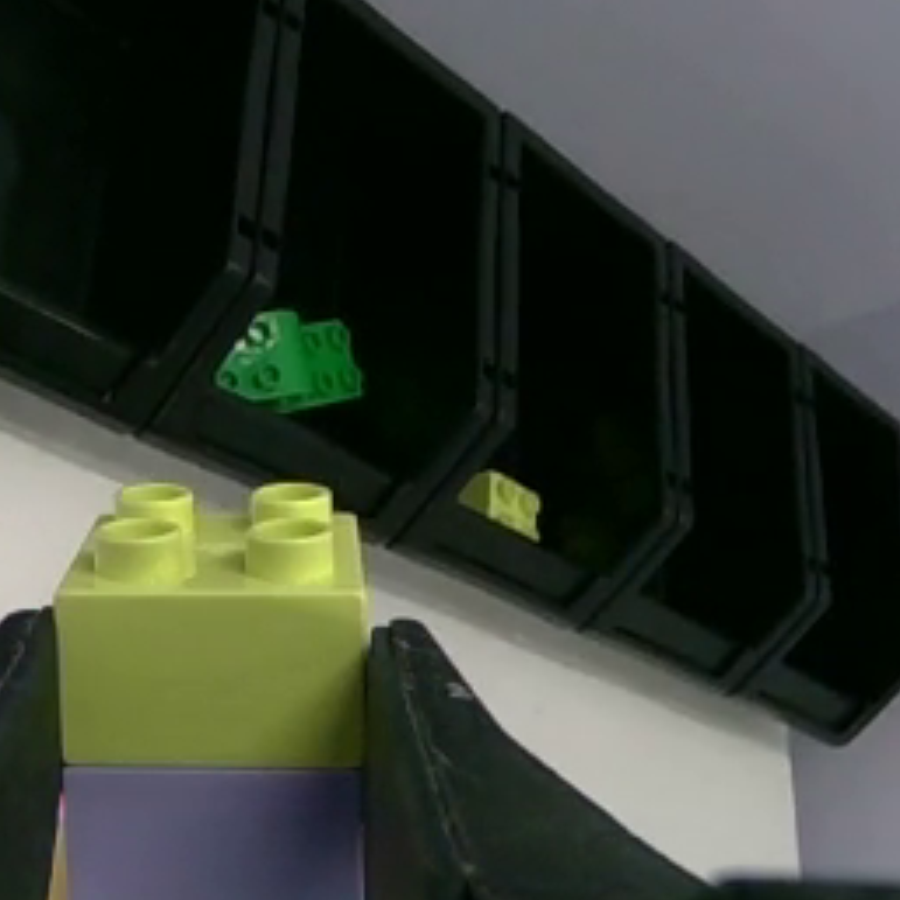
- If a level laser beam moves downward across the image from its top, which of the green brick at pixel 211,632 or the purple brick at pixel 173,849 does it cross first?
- The green brick
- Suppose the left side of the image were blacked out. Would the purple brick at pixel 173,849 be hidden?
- Yes
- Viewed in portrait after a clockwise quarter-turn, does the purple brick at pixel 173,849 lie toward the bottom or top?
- Top
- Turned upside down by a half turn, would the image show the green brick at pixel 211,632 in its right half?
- Yes
